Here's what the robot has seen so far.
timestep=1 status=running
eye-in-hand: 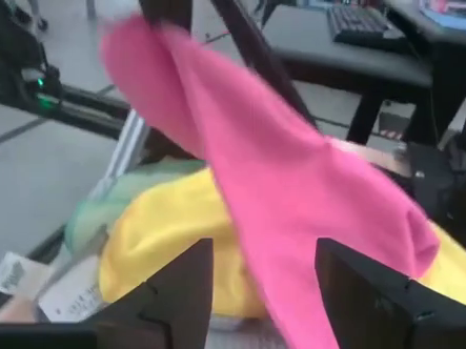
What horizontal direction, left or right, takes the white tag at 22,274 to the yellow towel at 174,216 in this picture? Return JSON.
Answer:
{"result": "right"}
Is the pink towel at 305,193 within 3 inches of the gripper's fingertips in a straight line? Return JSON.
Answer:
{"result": false}
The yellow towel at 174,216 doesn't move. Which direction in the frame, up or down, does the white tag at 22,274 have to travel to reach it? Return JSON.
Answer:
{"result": "up"}
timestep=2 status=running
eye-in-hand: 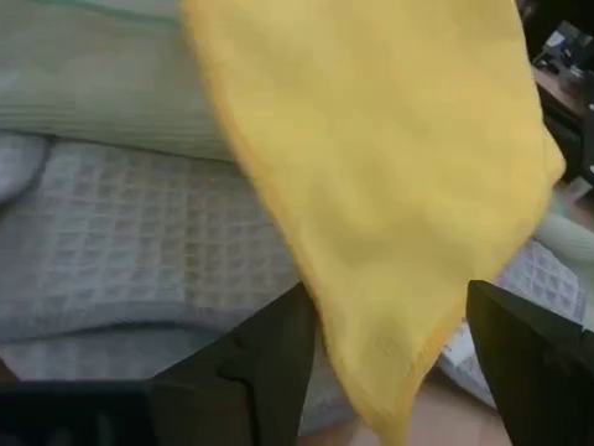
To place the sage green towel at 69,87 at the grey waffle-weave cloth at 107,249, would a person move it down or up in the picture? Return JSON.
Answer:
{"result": "down"}
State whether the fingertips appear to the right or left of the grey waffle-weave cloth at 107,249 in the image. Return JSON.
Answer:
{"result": "right"}
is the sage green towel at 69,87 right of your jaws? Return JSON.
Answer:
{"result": false}
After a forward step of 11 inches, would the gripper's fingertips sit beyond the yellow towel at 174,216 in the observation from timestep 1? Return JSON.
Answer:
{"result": true}
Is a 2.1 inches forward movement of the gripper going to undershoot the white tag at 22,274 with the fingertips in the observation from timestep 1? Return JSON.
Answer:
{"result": true}
